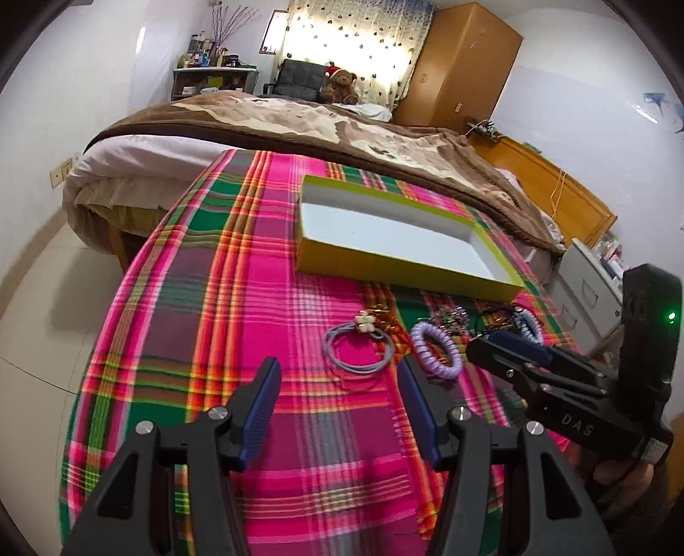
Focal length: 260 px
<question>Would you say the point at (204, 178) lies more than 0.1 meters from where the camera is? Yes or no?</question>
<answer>Yes</answer>
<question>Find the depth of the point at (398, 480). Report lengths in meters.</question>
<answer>Maybe 0.124 meters.</answer>
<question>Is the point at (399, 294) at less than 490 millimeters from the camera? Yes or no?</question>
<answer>Yes</answer>
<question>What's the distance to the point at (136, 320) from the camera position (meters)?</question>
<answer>Roughly 0.141 meters.</answer>
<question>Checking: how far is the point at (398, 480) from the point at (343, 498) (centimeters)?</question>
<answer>It comes to 3.6 centimeters.</answer>
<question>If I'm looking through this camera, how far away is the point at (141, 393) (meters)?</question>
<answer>0.113 meters, roughly.</answer>
